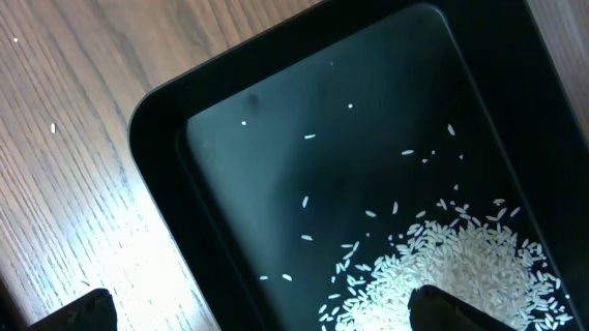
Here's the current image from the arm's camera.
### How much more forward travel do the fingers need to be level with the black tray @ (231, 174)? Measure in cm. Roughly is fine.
11 centimetres

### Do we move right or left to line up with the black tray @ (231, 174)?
Left

